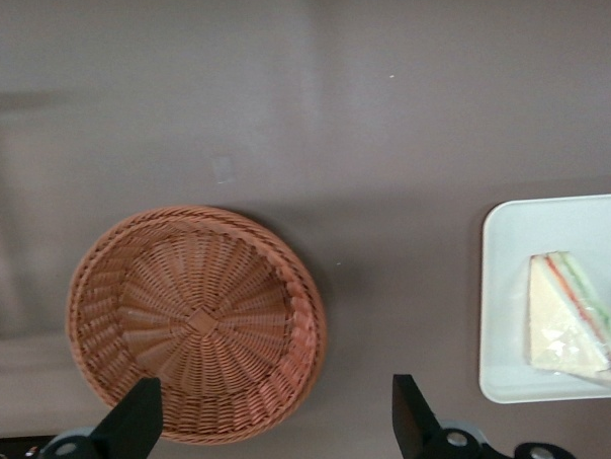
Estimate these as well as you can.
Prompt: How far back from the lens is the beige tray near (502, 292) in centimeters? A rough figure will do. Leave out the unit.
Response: 48

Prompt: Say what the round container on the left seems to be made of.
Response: Woven wicker or rattan

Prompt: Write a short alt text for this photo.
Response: A view from above of an empty woven basket and a wrapped sandwich on a white tray, with black gripper fingers below.

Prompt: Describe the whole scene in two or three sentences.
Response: An empty round, reddish-brown woven basket sits on a plain grey surface at the left. On the right, partly cut off by the edge of the photo, a white tray holds a triangular sandwich in what looks like clear wrapping. Two dark gripper fingers reach in from the bottom edge.

